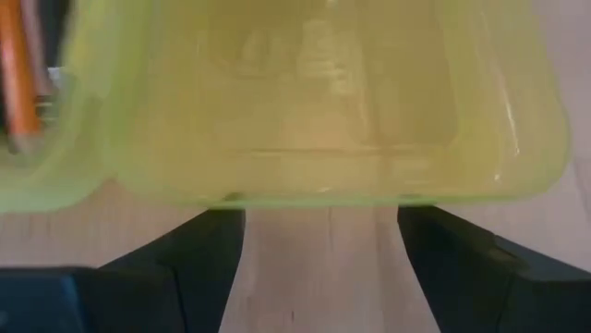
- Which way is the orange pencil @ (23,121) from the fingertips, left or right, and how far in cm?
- Left by 10.8 cm.
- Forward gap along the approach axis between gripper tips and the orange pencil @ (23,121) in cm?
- 0.9 cm.
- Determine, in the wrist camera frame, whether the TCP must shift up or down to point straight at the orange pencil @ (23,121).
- Up.
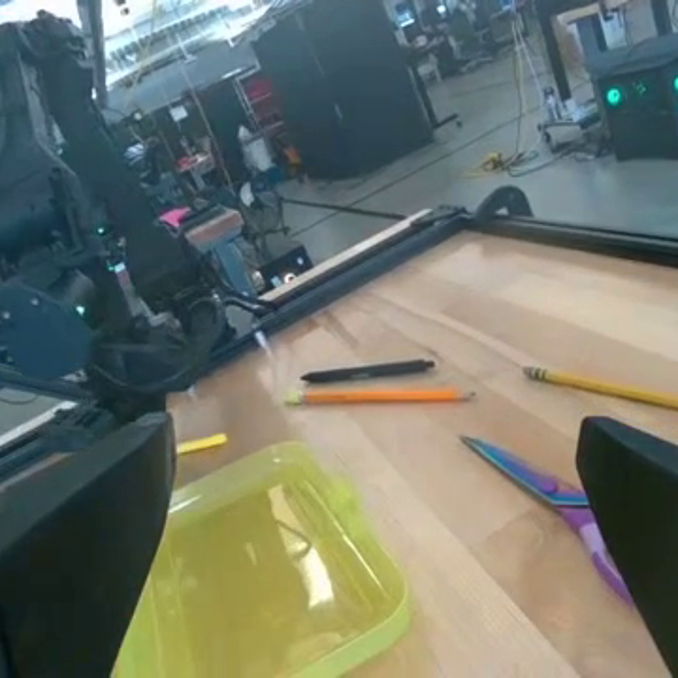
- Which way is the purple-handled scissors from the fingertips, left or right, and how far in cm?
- Right by 11.5 cm.
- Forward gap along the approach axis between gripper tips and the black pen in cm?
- 39.1 cm.
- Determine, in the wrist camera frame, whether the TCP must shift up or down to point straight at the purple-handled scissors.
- Down.
